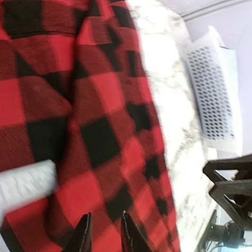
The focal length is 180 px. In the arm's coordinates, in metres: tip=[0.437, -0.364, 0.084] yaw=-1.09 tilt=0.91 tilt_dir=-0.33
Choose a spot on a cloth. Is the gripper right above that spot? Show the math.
Cloth: pixel (104, 234)
Where the gripper would land: (61, 203)
Gap right in the picture ≈ 0.051 m
Gap up in the picture ≈ -0.045 m
Picture right, in the arm's axes = (cos(yaw), sin(yaw)) = (cos(-1.09), sin(-1.09)) = (0.462, -0.887)
Picture up, in the arm's axes = (-sin(yaw), cos(yaw)) = (0.887, 0.462)
Move = gap right * picture right + gap up * picture up = 0.051 * (0.462, -0.887) + (-0.045) * (0.887, 0.462) = (-0.016, -0.066) m
Goal = tip + move = (0.437, -0.364) + (-0.016, -0.066) = (0.421, -0.430) m
Length of the move = sqrt((-0.016)^2 + (-0.066)^2) = 0.068 m
Lined up (within 0.02 m)? 0.068 >= 0.02, so no
